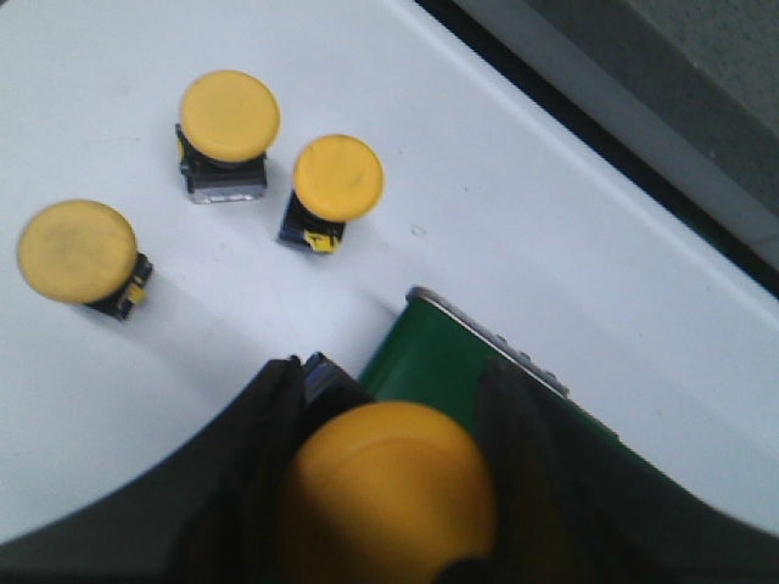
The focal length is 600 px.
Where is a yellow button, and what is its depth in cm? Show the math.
Pixel: (77, 252)
Opposite edges: (77, 200), (77, 302)
Apparent size = 302 - 200 = 102 px
Real size ≈ 3.7 cm
Depth = focal length × real size / apparent size = 600 × 3.7 / 102 = 21.8 cm
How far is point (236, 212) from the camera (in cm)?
30.4
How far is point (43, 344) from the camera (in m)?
0.267
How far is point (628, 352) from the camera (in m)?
0.356
